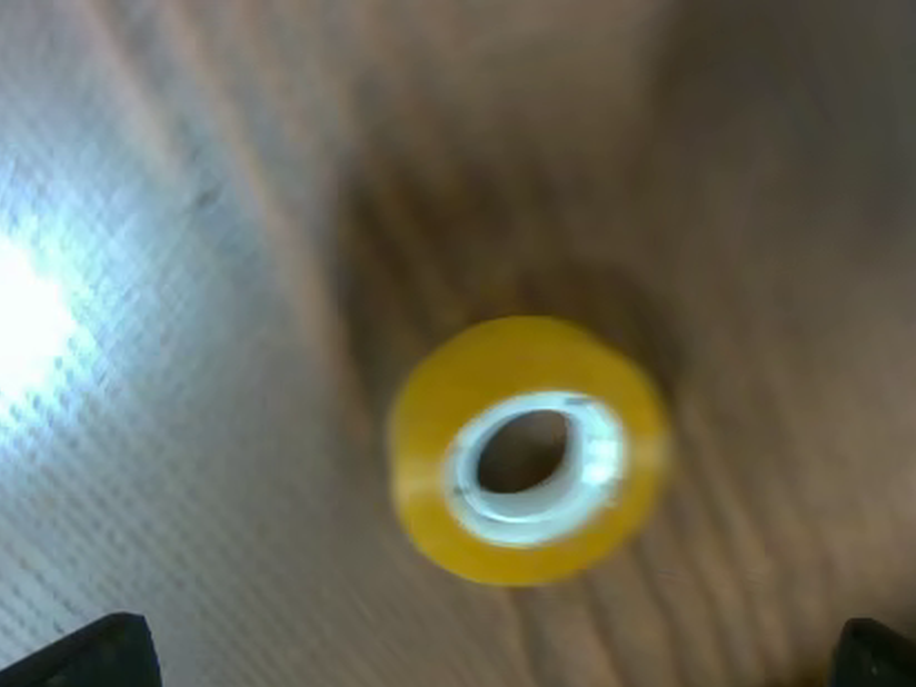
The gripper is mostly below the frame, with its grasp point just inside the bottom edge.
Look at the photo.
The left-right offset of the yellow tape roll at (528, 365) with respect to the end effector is 0.3 inches right.
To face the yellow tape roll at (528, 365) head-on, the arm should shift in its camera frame up.
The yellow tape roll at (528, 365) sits 5.4 inches from the camera.
